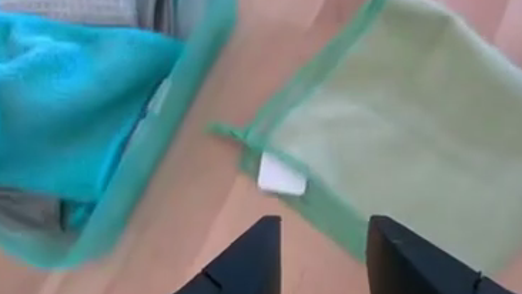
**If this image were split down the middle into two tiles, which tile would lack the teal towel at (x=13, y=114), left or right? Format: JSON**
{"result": "right"}

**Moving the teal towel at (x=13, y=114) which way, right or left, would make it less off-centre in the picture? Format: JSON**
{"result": "right"}

